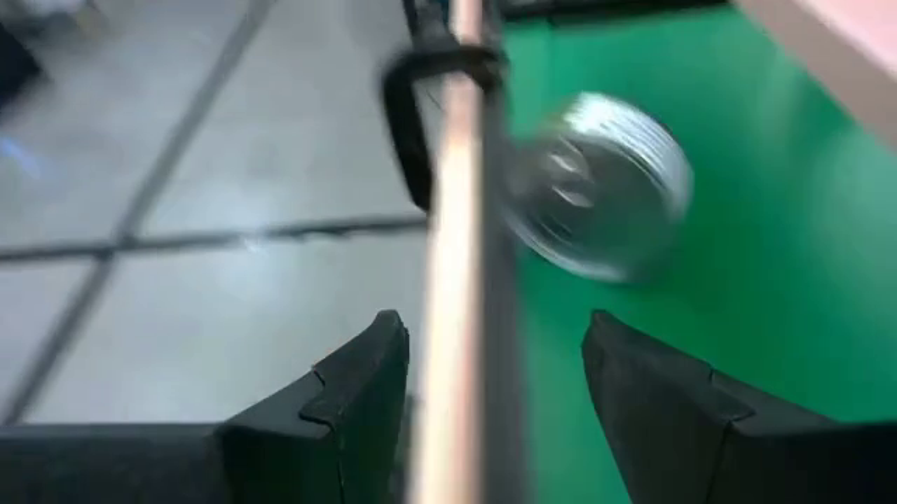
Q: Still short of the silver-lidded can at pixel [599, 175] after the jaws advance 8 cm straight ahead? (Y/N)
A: Y
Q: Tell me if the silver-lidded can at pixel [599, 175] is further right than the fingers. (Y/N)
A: Y
